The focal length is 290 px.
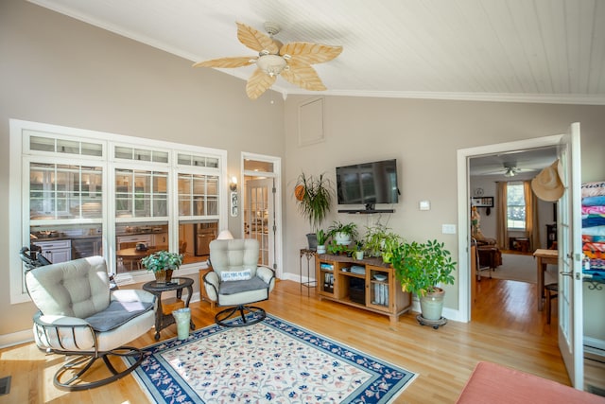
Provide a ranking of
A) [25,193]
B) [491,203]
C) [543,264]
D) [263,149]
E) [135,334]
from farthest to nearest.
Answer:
[491,203]
[263,149]
[543,264]
[25,193]
[135,334]

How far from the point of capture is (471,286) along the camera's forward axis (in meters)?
3.90

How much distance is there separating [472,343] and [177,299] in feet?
11.8

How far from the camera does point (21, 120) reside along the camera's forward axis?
3.18 metres

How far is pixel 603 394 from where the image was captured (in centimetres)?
223

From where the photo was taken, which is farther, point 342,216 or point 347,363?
point 342,216

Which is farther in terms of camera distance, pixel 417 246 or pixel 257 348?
pixel 417 246

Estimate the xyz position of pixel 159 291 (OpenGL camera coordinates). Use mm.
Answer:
(-1619, -1015, -3250)

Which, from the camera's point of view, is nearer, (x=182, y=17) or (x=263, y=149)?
(x=182, y=17)

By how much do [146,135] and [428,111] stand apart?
12.9 feet

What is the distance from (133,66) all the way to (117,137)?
103 centimetres

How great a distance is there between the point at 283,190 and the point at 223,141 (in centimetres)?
153

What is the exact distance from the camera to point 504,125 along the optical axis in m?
3.30

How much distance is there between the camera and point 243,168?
5.24 m

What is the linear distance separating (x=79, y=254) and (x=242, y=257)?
79.1 inches

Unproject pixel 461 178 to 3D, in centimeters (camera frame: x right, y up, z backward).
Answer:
(200, 30, -362)

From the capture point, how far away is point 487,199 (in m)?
9.77

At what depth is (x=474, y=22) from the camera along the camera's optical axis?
1.97 metres

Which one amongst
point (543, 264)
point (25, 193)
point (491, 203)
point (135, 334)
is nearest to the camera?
point (135, 334)

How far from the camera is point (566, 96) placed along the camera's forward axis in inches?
113

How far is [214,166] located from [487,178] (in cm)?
924

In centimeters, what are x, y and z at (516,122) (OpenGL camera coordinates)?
(240, 89, -322)

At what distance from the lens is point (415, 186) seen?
13.2 ft
